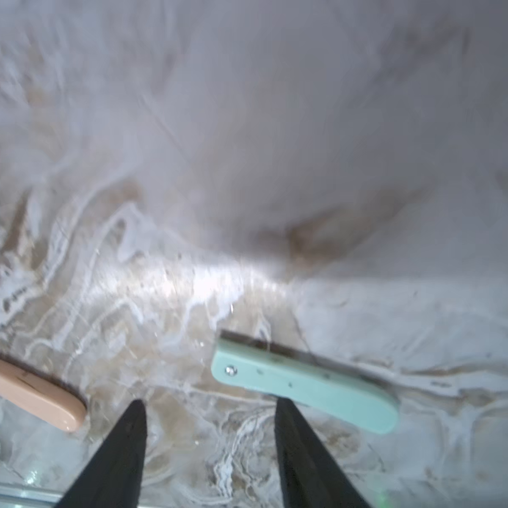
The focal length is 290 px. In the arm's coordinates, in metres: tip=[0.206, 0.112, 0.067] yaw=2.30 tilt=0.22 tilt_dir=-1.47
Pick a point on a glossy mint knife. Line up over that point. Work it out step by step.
Glossy mint knife: at (250, 367)
Where the gripper would land: (232, 321)
Error right in the image ≈ 0.011 m
Error up in the image ≈ -0.018 m
Image right, in the arm's axes = (cos(yaw), sin(yaw)) = (cos(2.30), sin(2.30)) = (-0.666, 0.746)
Image up, in the arm's axes = (-sin(yaw), cos(yaw)) = (-0.746, -0.666)
Move = error right * image right + error up * image up = 0.011 * (-0.666, 0.746) + (-0.018) * (-0.746, -0.666) = (0.006, 0.020) m
New position = tip + move = (0.206, 0.112) + (0.006, 0.020) = (0.212, 0.132) m
Length of the move = sqrt(0.006^2 + 0.020^2) = 0.021 m
Lined up before the move (within 0.02 m)? 0.021 >= 0.02, so no
